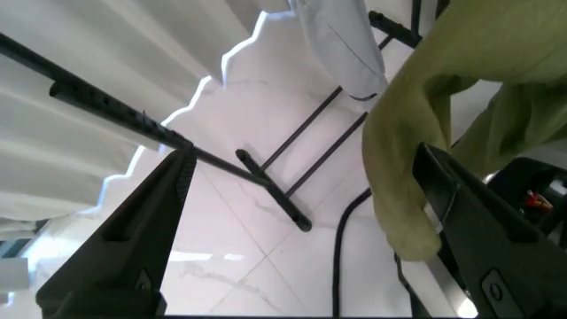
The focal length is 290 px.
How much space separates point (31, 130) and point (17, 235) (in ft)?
2.14

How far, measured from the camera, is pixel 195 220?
113.8 cm

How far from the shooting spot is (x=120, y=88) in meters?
1.10

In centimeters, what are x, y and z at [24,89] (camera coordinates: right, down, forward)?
(-78.0, -21.9, 86.4)

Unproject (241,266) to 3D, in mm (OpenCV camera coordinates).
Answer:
(-141, 375, 1023)

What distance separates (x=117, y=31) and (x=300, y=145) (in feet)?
2.41

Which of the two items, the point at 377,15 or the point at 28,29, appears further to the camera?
the point at 377,15

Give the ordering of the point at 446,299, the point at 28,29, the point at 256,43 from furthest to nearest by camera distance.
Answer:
the point at 256,43
the point at 28,29
the point at 446,299

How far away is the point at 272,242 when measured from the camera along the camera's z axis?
1.01 meters

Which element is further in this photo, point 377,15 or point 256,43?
point 256,43

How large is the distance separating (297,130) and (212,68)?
1.577 feet

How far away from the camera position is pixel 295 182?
103.7cm

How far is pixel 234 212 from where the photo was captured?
1090 millimetres

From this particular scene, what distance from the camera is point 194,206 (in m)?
1.16

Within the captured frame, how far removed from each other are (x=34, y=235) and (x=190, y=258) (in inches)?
34.83

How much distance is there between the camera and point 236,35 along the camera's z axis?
123.9 centimetres

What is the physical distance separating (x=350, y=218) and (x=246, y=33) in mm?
894

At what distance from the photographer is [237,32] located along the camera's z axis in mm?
1229

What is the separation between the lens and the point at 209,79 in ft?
4.21

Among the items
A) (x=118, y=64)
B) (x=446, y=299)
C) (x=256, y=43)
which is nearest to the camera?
(x=446, y=299)

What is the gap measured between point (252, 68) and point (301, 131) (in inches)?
15.30

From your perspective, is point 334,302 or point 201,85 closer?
point 334,302

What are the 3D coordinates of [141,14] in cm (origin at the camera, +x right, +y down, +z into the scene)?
(-46.0, -48.2, 93.8)
